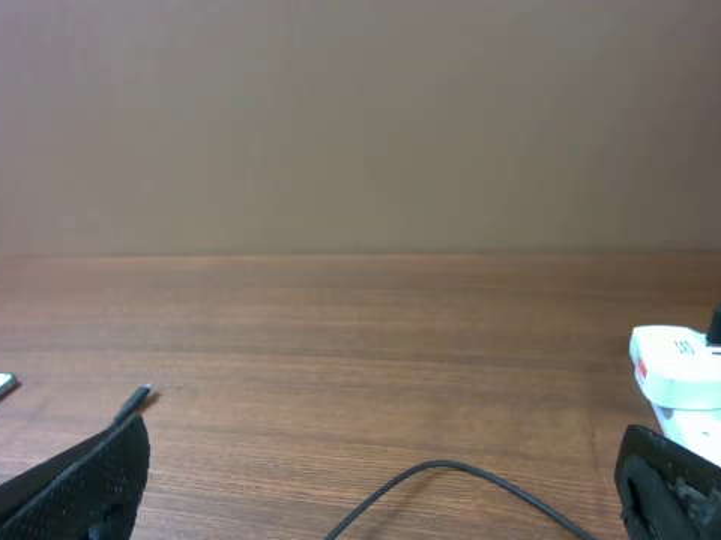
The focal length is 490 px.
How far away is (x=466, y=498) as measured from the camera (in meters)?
0.30

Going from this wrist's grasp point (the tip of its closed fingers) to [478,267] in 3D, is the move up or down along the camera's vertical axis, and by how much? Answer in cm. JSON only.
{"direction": "up", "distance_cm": 3.7}

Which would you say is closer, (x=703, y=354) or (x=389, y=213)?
(x=703, y=354)

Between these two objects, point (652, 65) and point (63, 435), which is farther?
point (652, 65)

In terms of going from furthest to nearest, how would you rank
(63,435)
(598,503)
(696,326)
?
(696,326), (63,435), (598,503)

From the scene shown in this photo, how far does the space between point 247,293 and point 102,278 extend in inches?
9.12

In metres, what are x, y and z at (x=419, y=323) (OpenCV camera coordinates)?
(0.059, 0.053, 0.481)

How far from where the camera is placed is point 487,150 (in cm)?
56.7

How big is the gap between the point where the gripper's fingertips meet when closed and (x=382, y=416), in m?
0.29

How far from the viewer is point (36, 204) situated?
0.73 m

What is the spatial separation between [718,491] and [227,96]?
0.63m

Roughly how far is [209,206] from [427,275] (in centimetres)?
31.6

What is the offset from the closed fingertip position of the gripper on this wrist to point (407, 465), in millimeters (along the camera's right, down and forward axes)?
(28, 96, 229)

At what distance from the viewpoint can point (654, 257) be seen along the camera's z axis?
554mm

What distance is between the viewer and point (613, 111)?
1.709 feet

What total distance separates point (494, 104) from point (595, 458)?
38.9 centimetres

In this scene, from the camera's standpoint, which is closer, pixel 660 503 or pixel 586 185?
pixel 660 503

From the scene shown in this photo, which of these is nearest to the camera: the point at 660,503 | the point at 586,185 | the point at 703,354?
the point at 660,503

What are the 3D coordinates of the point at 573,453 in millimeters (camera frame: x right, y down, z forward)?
(142, 122, 317)

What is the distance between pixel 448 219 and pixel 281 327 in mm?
253

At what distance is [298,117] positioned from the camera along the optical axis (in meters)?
0.60

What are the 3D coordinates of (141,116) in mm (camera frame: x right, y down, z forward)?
(-280, -198, 637)

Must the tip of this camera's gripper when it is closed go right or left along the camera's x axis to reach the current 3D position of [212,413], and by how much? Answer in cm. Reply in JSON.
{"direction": "left", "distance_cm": 12.2}

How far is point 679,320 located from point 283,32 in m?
0.51

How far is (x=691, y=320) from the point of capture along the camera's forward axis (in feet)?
1.43

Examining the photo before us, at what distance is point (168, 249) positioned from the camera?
28.37 inches

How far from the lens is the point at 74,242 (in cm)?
75.0
